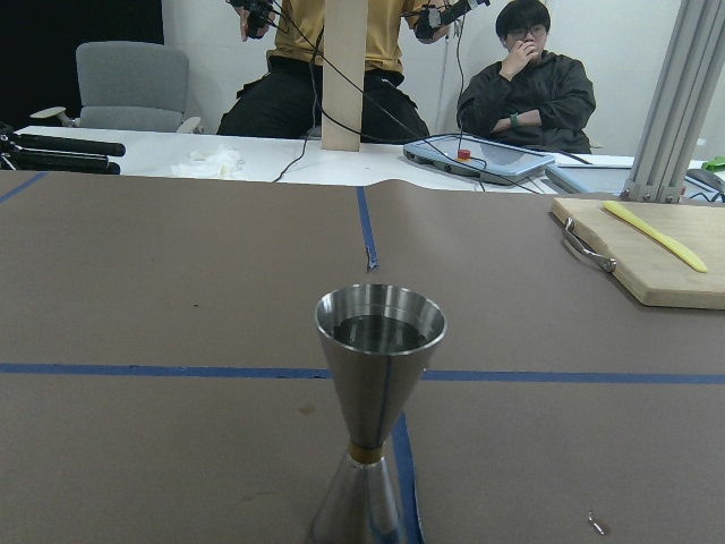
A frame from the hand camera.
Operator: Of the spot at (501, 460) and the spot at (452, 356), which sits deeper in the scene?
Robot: The spot at (452, 356).
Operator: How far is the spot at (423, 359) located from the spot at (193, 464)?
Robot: 157 mm.
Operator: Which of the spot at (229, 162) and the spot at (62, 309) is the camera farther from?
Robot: The spot at (229, 162).
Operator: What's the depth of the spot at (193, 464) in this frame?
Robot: 272 mm.
